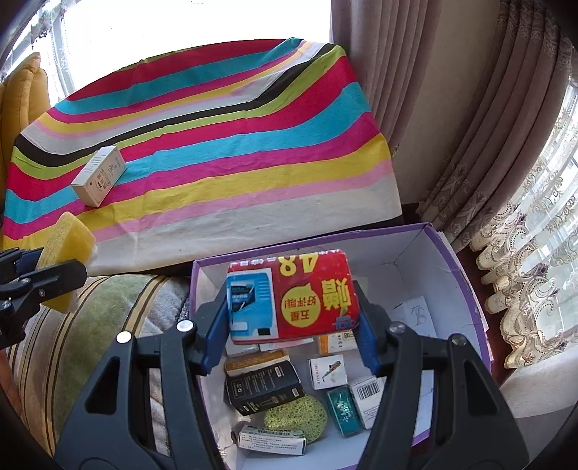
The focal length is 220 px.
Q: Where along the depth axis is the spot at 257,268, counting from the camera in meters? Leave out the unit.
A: 0.101
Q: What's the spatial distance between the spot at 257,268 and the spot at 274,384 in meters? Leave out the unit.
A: 0.184
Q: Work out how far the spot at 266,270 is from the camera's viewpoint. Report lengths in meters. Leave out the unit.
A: 0.100
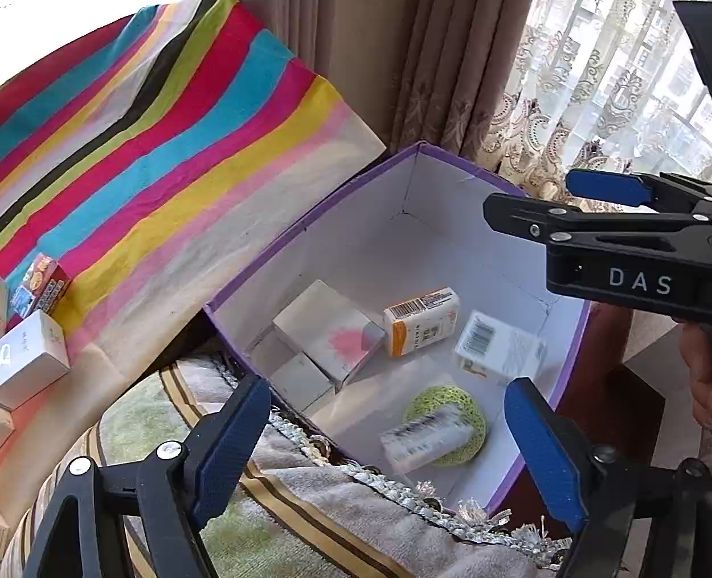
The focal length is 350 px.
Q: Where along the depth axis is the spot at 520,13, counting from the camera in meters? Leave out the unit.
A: 0.582
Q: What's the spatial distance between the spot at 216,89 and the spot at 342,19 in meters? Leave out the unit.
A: 0.433
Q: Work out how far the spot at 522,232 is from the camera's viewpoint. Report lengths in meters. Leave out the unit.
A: 0.140
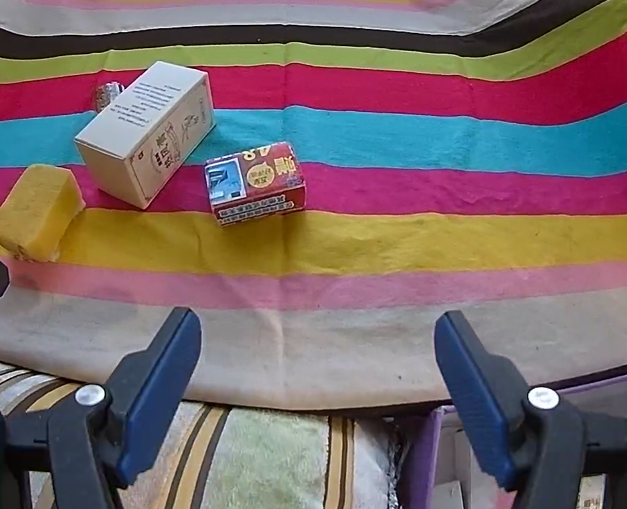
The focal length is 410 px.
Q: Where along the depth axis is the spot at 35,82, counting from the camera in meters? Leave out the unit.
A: 0.341
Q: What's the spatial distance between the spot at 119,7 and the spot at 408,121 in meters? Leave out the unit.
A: 0.400
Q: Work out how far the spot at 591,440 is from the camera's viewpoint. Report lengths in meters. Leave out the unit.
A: 0.065
